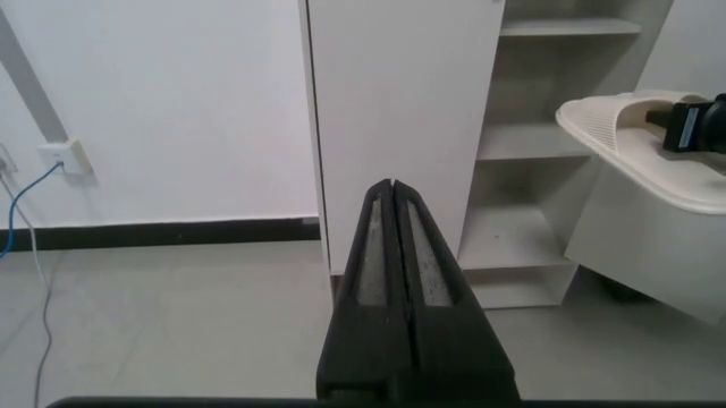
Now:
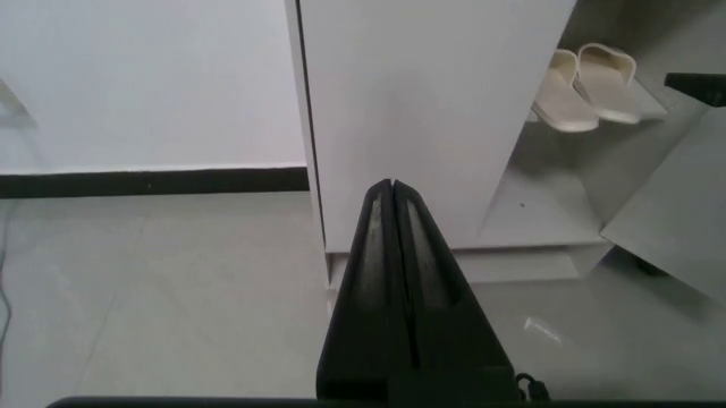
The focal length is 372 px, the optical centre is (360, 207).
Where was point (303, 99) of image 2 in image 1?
[317, 139]
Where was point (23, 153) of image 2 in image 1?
[81, 208]
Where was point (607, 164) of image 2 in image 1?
[559, 198]
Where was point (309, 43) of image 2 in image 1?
[322, 100]
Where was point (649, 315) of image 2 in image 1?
[623, 333]
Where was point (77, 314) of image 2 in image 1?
[112, 343]
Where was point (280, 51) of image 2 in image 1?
[296, 121]
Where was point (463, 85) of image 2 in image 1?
[429, 127]
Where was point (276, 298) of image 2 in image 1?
[288, 326]
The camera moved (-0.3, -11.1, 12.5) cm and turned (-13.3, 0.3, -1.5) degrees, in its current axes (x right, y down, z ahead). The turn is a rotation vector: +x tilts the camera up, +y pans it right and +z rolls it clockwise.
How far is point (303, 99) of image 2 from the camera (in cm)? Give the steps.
Same point in image 1: (317, 139)
Lens distortion: small
With the camera's turn undone = (317, 139) rotated by (13.3, -0.3, 1.5) degrees = (315, 43)
Shift in y = 43 − 99 = -56 px
Pixels from centre = 43 − 207 = -164 px
Depth = (focal length × move down − pixels from centre × move ahead) ÷ shift = (372 × (-11.1) − (-164) × 12.5) ÷ (-56) = (-4129.2 − (-2050)) ÷ (-56) = -2079.2 ÷ (-56) = 37.1 cm
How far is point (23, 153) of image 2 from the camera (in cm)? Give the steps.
Same point in image 1: (81, 208)
Lens distortion: small
With the camera's turn undone = (81, 208) rotated by (13.3, -0.3, 1.5) degrees = (71, 112)
Shift in x = 71 − 23 = 48 px
Pixels from centre = 71 − 360 = -289 px
Depth = (focal length × move right − pixels from centre × move ahead) ÷ shift = (372 × (-0.3) − (-289) × 12.5) ÷ 48 = (-111.6 − (-3612.5)) ÷ 48 = 3500.9 ÷ 48 = 72.9 cm
